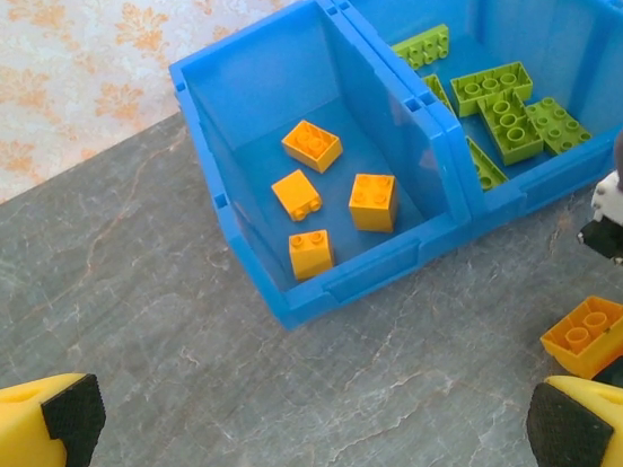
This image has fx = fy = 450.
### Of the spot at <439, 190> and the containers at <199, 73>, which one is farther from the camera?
containers at <199, 73>

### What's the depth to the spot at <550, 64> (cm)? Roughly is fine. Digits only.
37

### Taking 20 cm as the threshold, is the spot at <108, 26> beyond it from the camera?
Yes.

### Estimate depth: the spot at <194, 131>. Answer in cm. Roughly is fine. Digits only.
33

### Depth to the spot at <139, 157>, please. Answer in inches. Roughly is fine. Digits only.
20

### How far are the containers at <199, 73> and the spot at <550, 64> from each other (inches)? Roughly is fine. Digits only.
12

